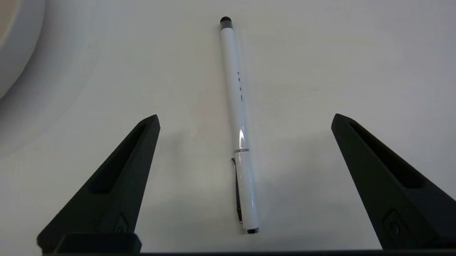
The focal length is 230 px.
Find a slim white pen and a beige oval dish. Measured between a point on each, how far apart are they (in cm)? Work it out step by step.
Slim white pen: pixel (241, 151), depth ≈ 14.5 cm
Beige oval dish: pixel (21, 11), depth ≈ 13.7 cm
Difference in the image plane ≈ 15.6 cm
Depth difference = 14.5 − 13.7 = 0.8 cm
Straight-line distance = √(difference in the image plane² + depth difference²) = √(15.6² + 0.8²) = 15.6 cm
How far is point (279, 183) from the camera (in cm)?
14.2
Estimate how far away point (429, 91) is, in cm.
15.3
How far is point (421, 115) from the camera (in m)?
0.150
